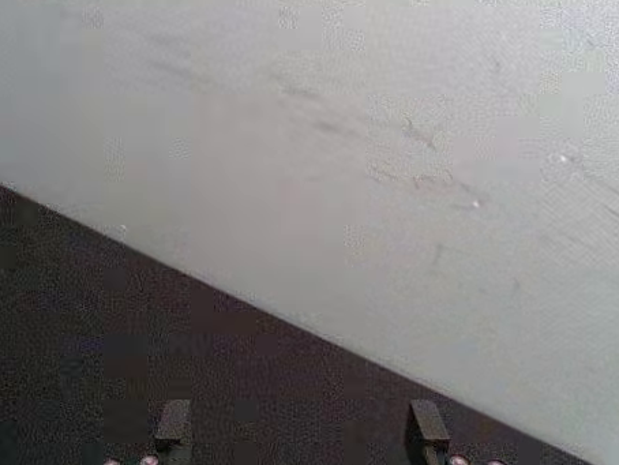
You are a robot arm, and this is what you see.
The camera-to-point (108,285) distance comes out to 40.8 centimetres.
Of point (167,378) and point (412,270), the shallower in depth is point (167,378).
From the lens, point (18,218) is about 44.1 centimetres away.
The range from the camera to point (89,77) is 43.6 centimetres.
